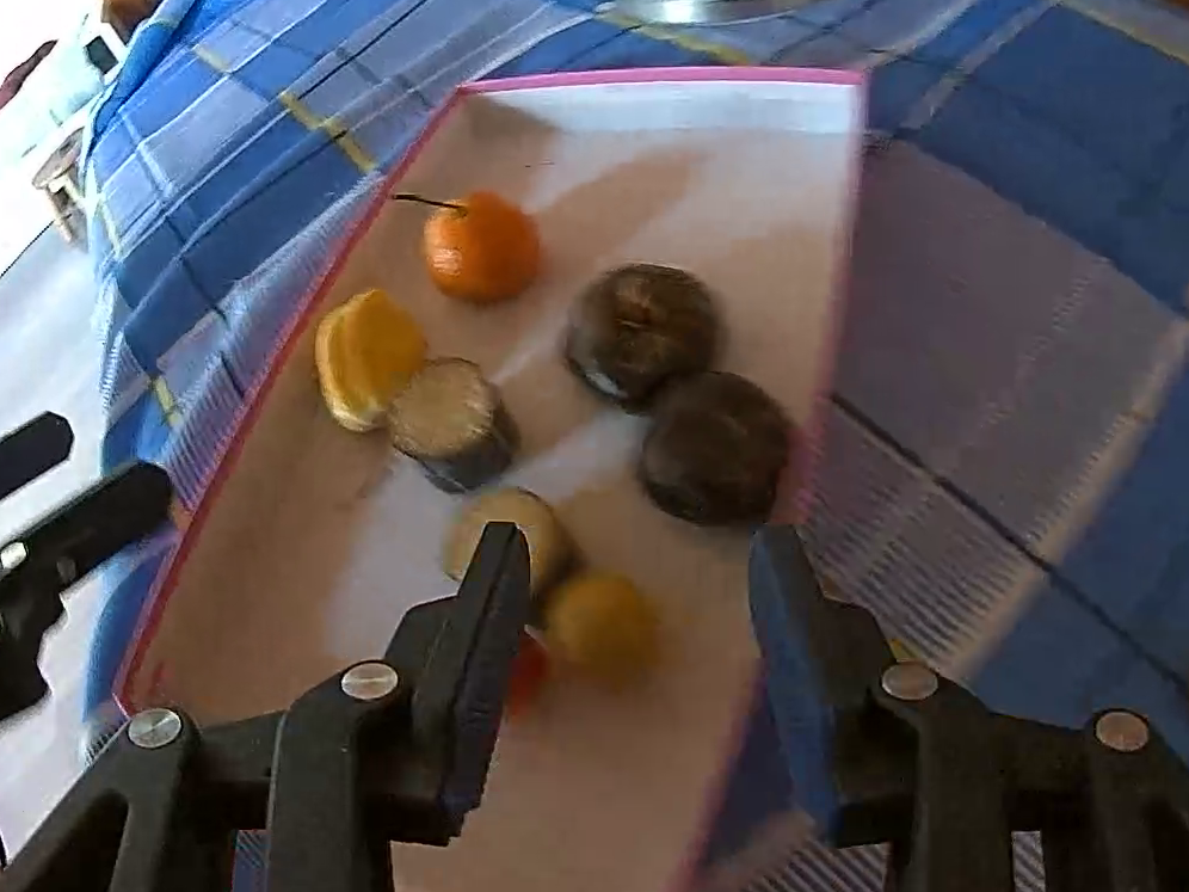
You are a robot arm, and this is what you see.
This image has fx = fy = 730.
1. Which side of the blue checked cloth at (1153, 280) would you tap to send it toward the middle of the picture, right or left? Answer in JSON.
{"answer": "right"}
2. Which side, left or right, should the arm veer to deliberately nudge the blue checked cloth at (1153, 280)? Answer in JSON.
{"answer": "right"}
